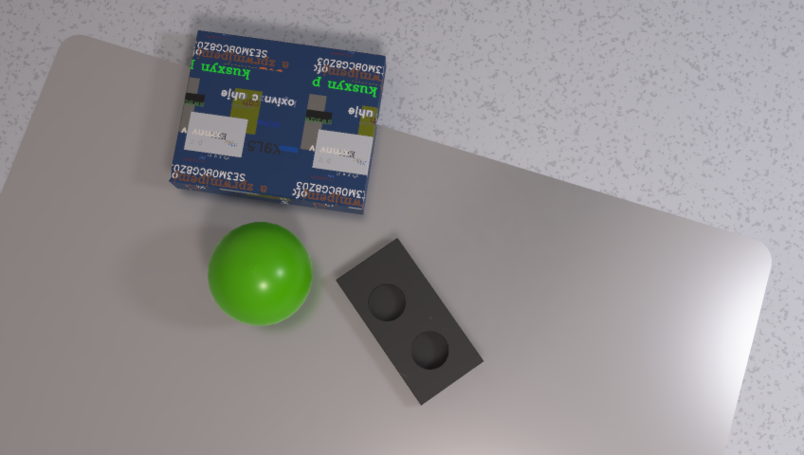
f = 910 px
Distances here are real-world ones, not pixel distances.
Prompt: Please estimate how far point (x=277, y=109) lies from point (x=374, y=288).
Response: 5 inches.

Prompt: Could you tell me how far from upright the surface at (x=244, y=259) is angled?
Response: 78 deg.

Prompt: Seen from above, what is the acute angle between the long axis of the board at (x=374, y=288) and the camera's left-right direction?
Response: 55 deg.

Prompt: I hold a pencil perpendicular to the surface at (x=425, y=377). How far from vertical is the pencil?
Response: 0 deg.

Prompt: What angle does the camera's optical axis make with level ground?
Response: 80 deg.

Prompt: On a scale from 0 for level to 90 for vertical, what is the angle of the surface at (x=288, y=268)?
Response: 40 deg.

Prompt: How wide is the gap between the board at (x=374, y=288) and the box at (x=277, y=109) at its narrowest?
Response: 1 inch.

